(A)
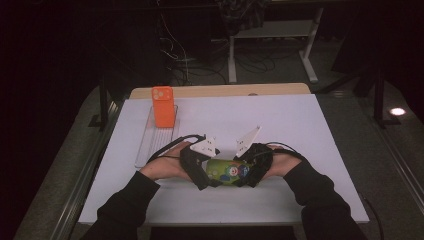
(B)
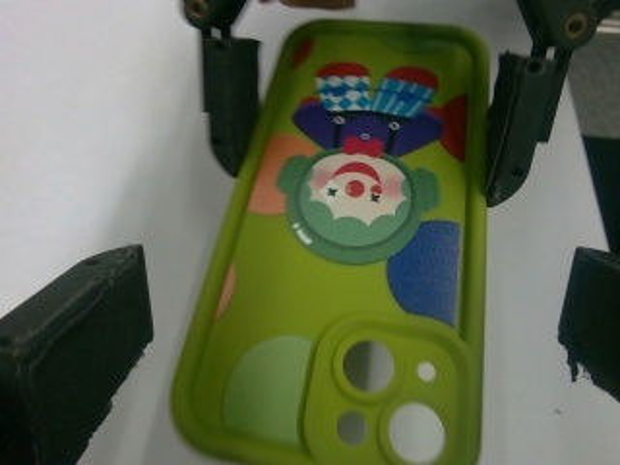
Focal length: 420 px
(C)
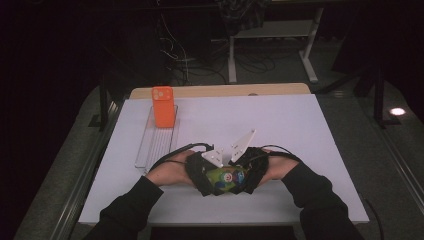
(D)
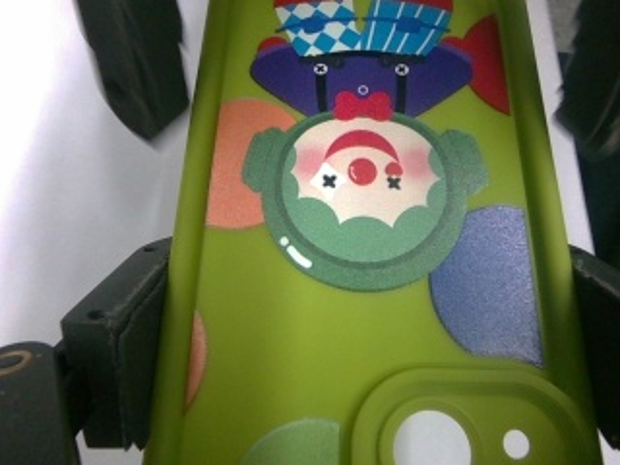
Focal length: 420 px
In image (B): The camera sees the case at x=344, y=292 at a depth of 4.4 inches.
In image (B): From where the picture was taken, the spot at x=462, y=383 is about 3.9 inches away.
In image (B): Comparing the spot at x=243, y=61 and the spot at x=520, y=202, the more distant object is the spot at x=520, y=202.
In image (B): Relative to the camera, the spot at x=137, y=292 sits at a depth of 3.1 inches.
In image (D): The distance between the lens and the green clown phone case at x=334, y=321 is 2.8 inches.
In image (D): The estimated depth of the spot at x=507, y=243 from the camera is 3.0 inches.
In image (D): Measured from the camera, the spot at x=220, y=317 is 2.9 inches away.
